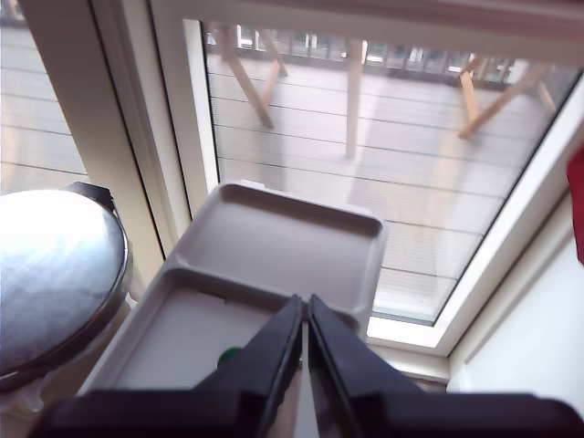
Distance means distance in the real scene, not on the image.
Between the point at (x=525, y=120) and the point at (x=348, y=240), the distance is 376 mm.
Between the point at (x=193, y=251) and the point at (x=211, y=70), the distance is 327 mm.
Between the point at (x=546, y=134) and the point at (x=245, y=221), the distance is 515 mm.
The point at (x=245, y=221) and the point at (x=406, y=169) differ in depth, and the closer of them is the point at (x=245, y=221).
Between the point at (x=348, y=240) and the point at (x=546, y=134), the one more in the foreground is the point at (x=348, y=240).
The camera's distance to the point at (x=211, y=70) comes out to 689 mm.
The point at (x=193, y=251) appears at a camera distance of 532 mm.
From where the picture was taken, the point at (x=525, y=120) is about 677 mm away.
